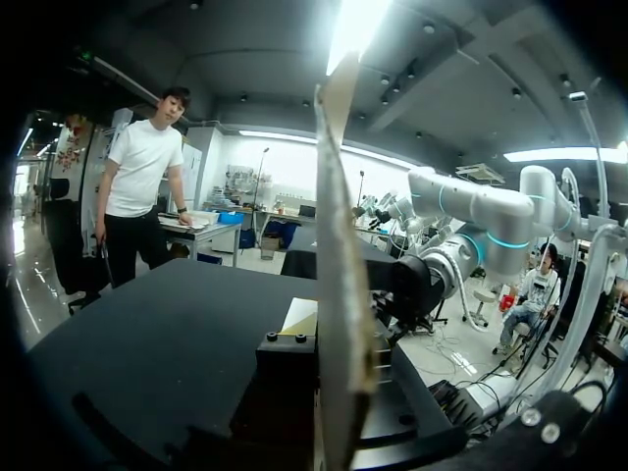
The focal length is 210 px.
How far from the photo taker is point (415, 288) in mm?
289

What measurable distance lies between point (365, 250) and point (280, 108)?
13.050 ft

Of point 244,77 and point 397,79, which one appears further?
point 244,77

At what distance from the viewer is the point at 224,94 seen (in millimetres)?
3302

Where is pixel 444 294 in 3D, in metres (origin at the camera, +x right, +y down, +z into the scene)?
(0.223, 0.096, 0.326)

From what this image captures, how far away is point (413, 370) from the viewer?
0.30 metres

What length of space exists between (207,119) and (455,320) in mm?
5730

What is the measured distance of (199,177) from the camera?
11.919 ft

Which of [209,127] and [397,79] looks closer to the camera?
[397,79]

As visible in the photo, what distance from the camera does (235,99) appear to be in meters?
3.56

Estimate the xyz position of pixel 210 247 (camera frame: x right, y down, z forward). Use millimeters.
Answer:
(-2036, 90, 3342)

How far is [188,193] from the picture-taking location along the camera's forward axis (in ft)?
11.04

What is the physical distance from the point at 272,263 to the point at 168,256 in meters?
2.35

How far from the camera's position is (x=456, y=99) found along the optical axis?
7.327ft

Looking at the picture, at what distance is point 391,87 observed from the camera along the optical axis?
8.599 feet

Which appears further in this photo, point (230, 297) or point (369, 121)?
point (369, 121)

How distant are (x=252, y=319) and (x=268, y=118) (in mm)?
4533
